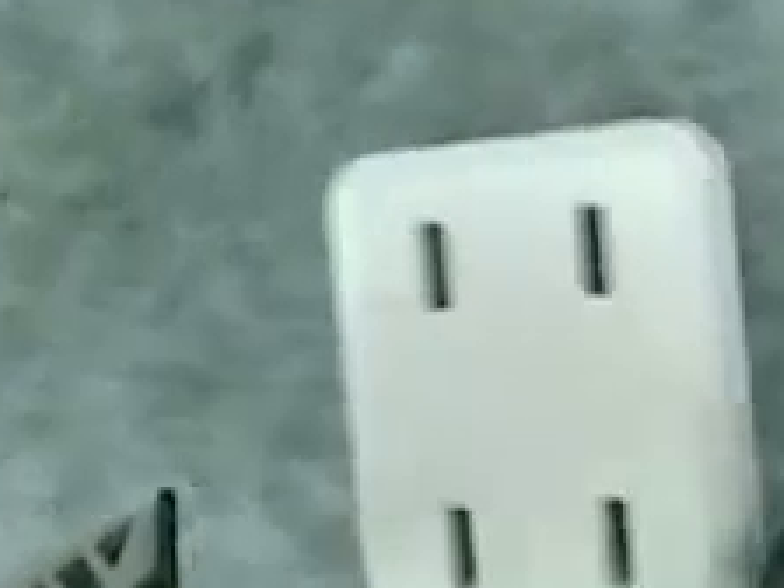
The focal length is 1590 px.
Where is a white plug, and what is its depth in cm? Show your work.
Location: (544, 344)
Edge pixels: (357, 509), (757, 469)
Size in pixels = √((757 - 357)² + (509 - 469)²) = 402 px
True size ≈ 3.2 cm
Distance from the camera = focal length · true size / size in pixels = 1590 · 3.2 / 402 = 12.7 cm
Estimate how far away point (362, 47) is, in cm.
13.3
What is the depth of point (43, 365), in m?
0.145
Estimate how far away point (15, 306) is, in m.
0.145
